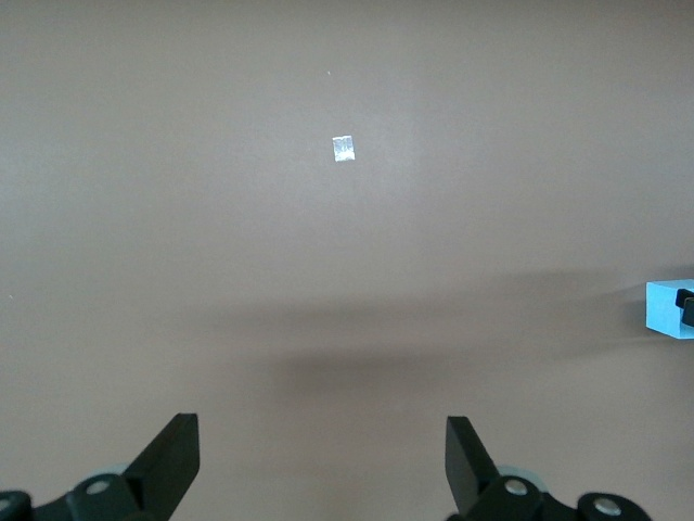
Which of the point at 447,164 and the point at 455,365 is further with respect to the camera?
the point at 455,365

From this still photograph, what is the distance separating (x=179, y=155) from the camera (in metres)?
0.53

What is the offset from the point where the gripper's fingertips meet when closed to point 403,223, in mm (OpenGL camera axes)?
(79, 116, -375)

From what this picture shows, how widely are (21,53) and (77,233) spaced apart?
22.5 centimetres

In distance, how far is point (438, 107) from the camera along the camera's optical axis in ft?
1.71

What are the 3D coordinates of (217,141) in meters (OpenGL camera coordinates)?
(-0.167, 0.155, -0.526)

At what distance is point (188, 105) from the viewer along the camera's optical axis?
0.52 meters

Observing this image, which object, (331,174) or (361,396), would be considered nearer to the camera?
(331,174)

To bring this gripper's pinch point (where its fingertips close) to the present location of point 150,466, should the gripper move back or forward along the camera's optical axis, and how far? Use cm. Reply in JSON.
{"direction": "back", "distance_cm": 4.9}

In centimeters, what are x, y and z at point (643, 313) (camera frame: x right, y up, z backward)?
(39.0, -6.4, -55.4)

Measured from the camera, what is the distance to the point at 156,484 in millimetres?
118

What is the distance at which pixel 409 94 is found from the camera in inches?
20.38

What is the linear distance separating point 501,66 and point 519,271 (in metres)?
0.26

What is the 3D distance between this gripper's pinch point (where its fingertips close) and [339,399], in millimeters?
423

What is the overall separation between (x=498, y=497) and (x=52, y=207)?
61.9cm

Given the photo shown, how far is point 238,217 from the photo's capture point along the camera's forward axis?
53.8 centimetres

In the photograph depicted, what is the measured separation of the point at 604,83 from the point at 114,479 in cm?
62.2

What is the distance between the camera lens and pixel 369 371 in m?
0.56

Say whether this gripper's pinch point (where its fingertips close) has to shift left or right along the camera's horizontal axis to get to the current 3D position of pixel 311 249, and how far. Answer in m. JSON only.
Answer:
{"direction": "left", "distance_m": 0.039}

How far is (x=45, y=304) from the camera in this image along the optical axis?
553 millimetres

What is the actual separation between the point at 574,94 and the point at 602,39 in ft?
0.23

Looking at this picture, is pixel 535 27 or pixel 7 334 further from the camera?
pixel 7 334

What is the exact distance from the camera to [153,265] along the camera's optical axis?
1.793 feet

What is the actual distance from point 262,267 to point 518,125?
0.37 meters

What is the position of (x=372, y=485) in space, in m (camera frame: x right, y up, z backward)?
(0.031, -0.309, -0.587)
